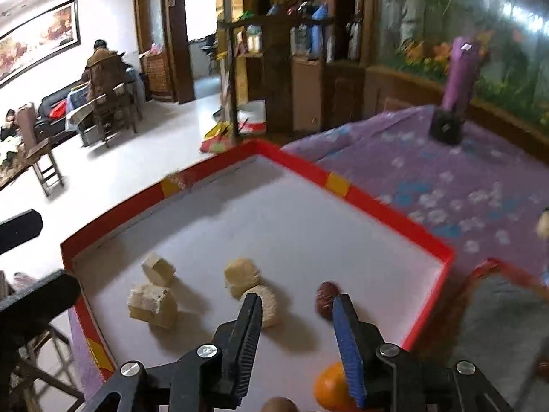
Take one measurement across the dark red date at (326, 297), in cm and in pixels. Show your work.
Physical size ≈ 2.6 cm
Endpoints: (320, 316), (332, 281)
Apparent size = √((332 - 320)² + (316 - 281)²) = 37 px
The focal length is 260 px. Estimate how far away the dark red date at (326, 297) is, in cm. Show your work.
Distance from the camera = focal length × physical size / apparent size = 260 × 2.6 / 37 = 18.3 cm
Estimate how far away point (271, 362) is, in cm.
15.5
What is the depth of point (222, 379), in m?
0.07
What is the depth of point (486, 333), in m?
0.16
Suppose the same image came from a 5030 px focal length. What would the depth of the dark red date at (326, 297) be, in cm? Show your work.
Distance from the camera = focal length × physical size / apparent size = 5030 × 2.6 / 37 = 353.5 cm
